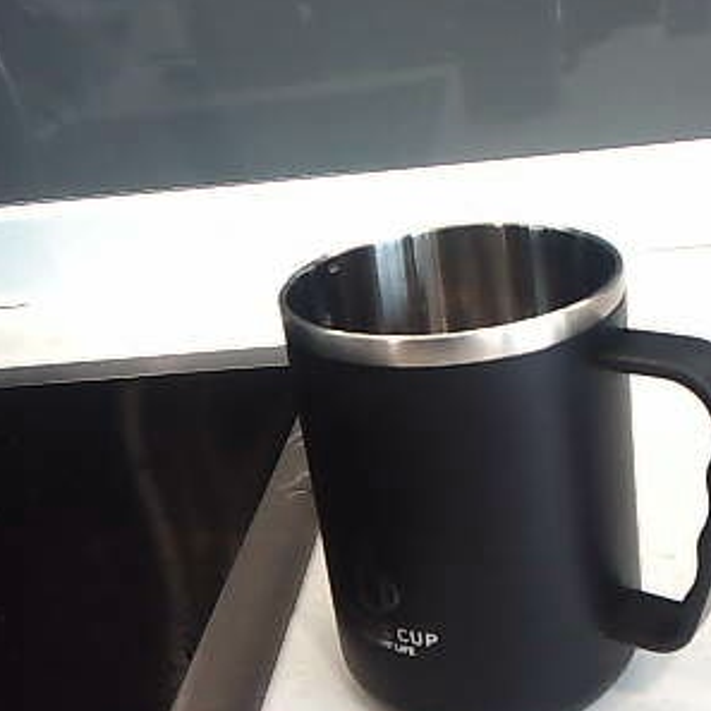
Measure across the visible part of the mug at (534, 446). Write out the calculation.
True size: about 12.8 cm
Edges: (494, 224), (582, 709)
Apparent size = sqrt((582 - 494)^2 + (709 - 224)^2) = 493 px
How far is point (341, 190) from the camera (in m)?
0.606
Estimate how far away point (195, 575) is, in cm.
52.6
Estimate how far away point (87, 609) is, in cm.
53.6
